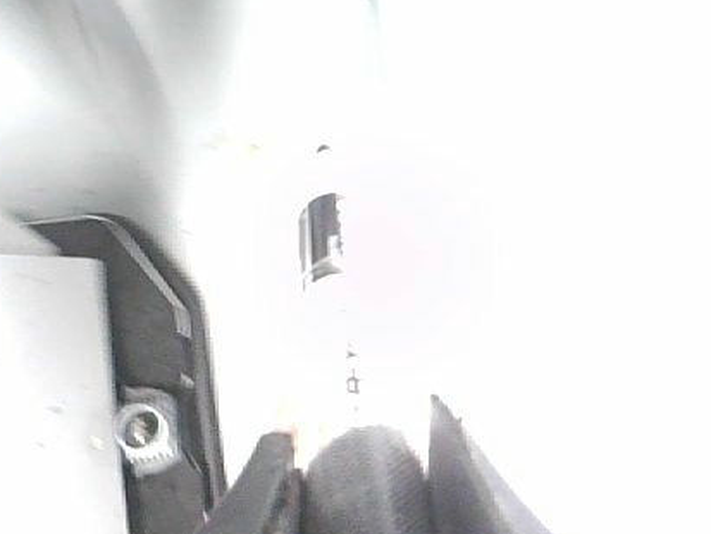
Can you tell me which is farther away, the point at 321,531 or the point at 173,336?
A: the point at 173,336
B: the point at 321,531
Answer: A
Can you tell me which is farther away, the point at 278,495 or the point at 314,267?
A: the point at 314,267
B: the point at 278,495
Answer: A
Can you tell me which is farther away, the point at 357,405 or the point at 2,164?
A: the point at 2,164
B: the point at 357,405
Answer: A
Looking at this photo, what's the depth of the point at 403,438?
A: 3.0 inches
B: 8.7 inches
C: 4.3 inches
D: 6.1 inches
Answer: C
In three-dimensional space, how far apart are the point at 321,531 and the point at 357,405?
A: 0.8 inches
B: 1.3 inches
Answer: B
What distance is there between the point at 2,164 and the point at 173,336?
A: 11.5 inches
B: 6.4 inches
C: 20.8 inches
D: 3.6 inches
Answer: A
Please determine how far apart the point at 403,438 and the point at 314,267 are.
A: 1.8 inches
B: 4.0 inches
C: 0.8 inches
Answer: A
